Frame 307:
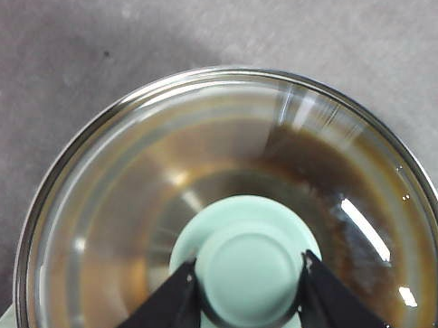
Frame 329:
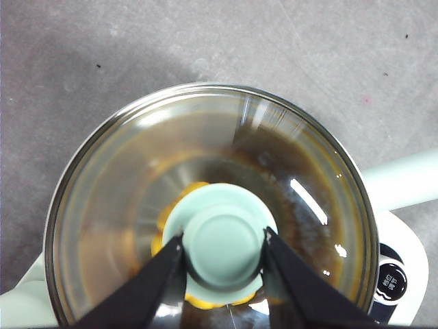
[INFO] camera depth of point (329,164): 154 millimeters
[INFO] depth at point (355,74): 327 millimeters
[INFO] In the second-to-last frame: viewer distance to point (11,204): 318 millimeters
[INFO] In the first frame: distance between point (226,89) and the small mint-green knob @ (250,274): 77 millimeters
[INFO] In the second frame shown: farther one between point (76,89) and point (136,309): point (76,89)
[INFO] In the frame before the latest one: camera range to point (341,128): 157 millimeters
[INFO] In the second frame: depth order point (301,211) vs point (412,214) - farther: point (412,214)
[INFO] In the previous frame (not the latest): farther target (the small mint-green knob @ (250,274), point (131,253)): point (131,253)
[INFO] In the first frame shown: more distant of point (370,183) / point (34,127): point (34,127)
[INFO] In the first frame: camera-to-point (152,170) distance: 158 millimeters
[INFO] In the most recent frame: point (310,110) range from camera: 318 millimeters
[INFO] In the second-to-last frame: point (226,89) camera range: 158 millimeters
